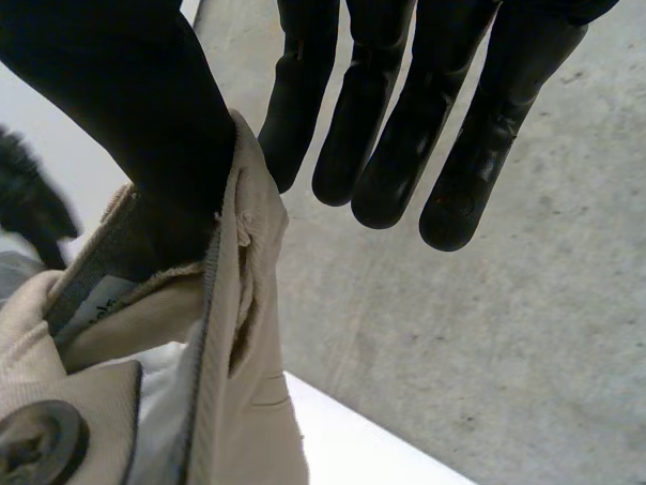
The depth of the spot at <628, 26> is 54.0 centimeters.
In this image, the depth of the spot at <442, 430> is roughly 62.1 centimeters.
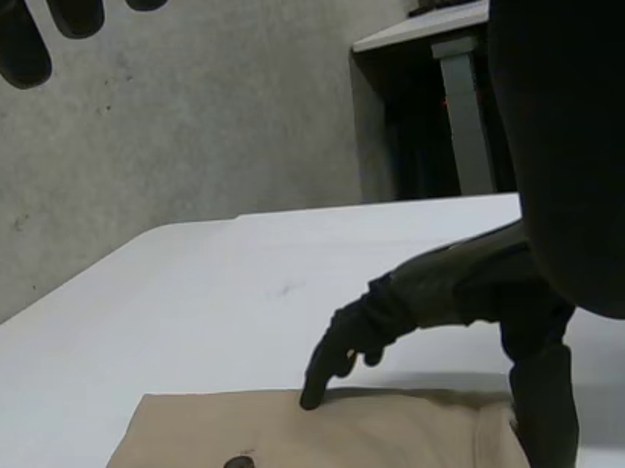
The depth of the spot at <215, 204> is 115.1 centimeters.
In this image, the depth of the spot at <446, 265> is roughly 31.8 centimeters.
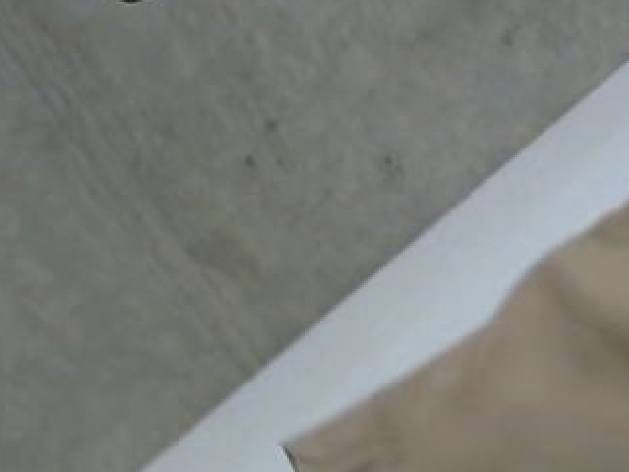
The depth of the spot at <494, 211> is 65.1 centimeters.
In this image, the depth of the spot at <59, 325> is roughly 64.3 centimeters.
